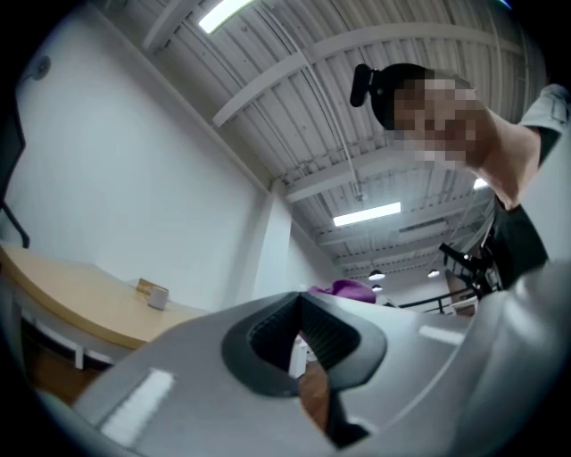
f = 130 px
Question: Which is closest to the camera between the spot at (222,119) and the spot at (365,155)?
Answer: The spot at (222,119).

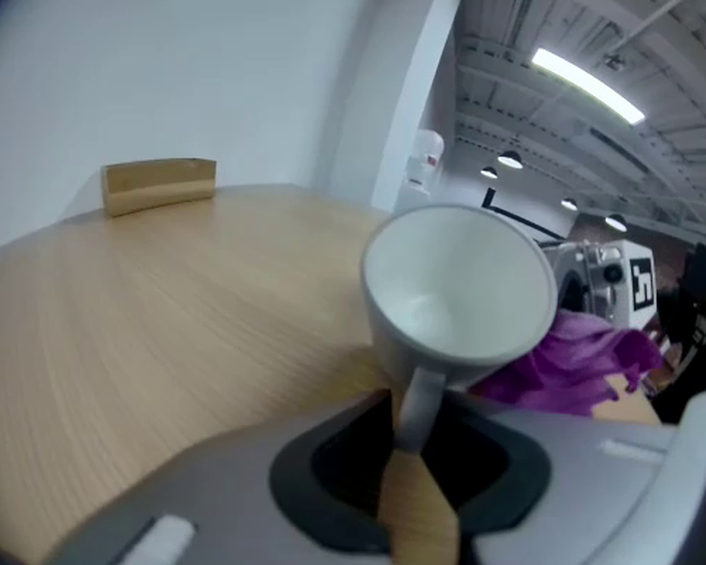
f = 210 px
Question: Which is closest to the camera between the spot at (278,226) and the spot at (487,99)?
Answer: The spot at (278,226).

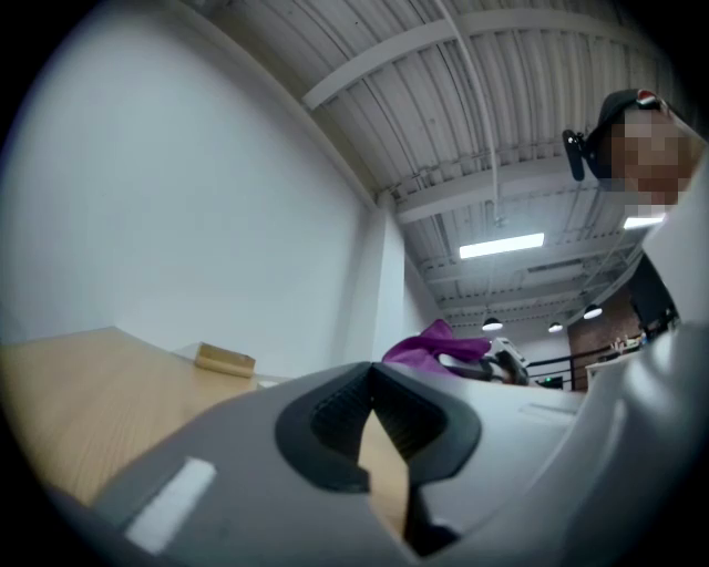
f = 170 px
Question: Which is closest to the camera between the spot at (461,322) and the spot at (476,290)?
Answer: The spot at (476,290).

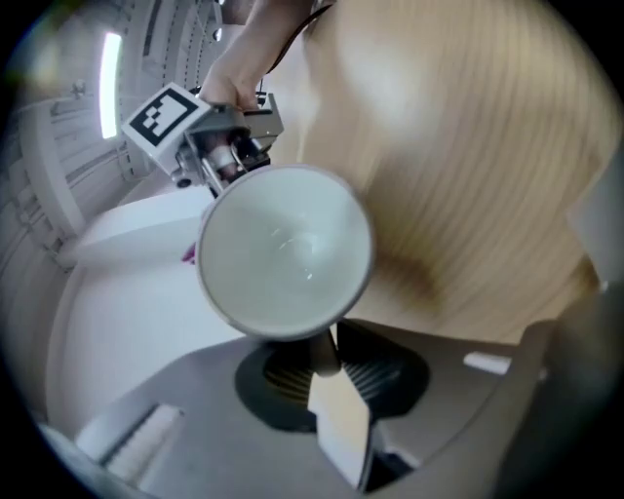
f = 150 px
Question: Which is closest to the camera between the spot at (199,201) and the spot at (205,303)?
Answer: The spot at (205,303).

